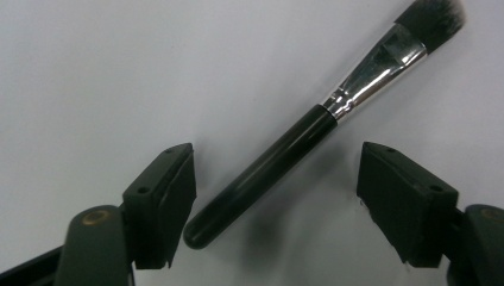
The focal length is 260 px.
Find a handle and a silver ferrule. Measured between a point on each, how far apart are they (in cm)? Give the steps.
Handle: pixel (310, 129), depth: about 9.8 cm
Silver ferrule: pixel (399, 50), depth: about 9.8 cm
Difference in the image plane: about 4.5 cm
Depth difference = 9.8 - 9.8 = 0.0 cm
Total distance = sqrt(difference in the image plane^2 + depth difference^2) = sqrt(4.5^2 + 0.0^2) = 4.5 cm
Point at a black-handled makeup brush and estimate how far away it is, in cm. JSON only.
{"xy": [429, 22], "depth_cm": 9.7}
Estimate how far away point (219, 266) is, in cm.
10.9
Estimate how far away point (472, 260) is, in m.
0.051
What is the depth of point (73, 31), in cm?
11.2
